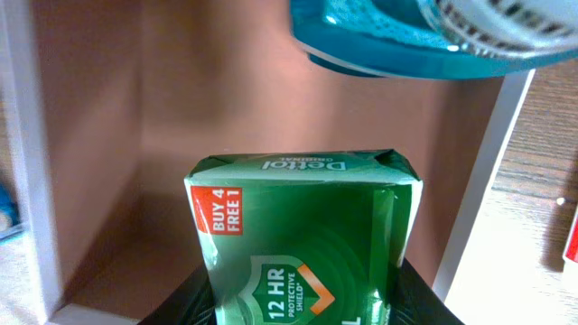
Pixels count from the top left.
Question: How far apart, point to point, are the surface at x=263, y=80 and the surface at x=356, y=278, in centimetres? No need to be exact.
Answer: About 16 centimetres.

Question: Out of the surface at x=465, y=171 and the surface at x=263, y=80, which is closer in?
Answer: The surface at x=465, y=171.

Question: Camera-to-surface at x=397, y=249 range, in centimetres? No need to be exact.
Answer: About 6 centimetres.

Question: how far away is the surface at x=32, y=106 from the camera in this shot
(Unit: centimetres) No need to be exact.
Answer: About 13 centimetres.

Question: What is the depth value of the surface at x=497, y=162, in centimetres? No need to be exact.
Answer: About 11 centimetres.

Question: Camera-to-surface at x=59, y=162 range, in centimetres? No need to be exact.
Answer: About 14 centimetres.

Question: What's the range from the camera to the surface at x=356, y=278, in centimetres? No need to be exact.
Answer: About 7 centimetres.

